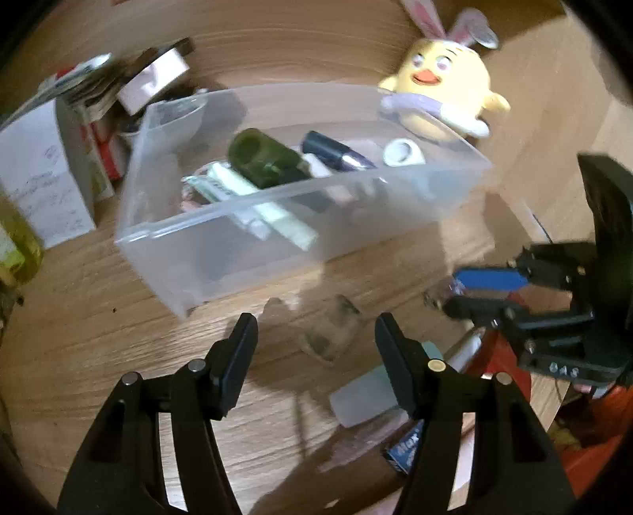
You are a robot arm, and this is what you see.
Of the two, the spot at <344, 275> and the spot at <503, 178>, the one nearest the camera is the spot at <344, 275>.
Of the two, the spot at <184, 148> and the spot at <280, 174>, the one nearest the camera is the spot at <280, 174>.
Of the two, the spot at <413, 88> and the spot at <480, 353>, the one nearest the camera is the spot at <480, 353>.
